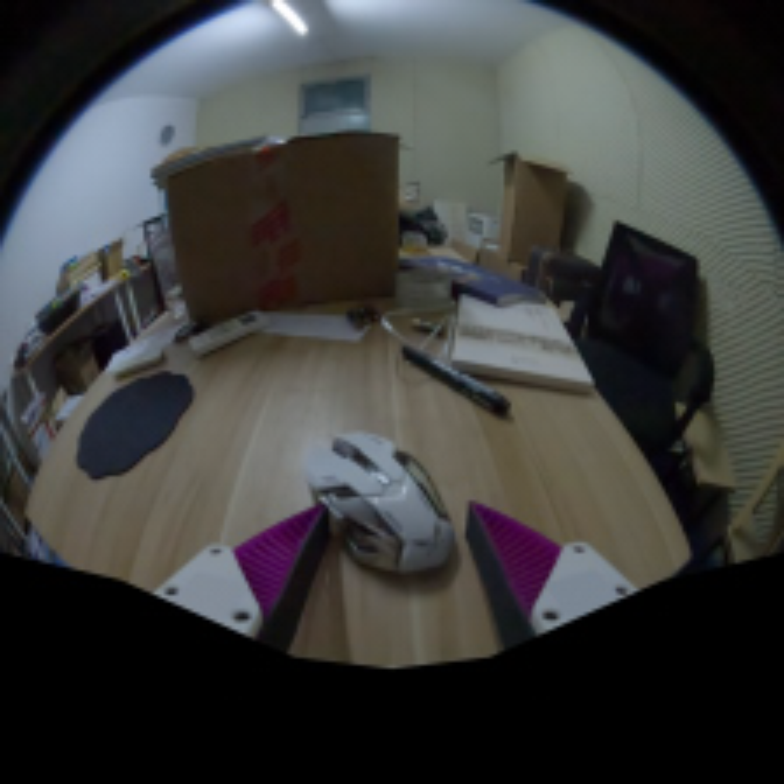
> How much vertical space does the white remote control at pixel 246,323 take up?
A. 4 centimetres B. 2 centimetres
B
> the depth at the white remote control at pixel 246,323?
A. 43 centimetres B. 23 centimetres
A
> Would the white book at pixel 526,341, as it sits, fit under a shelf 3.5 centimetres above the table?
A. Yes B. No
A
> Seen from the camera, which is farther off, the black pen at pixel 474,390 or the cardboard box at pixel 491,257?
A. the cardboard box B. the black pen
A
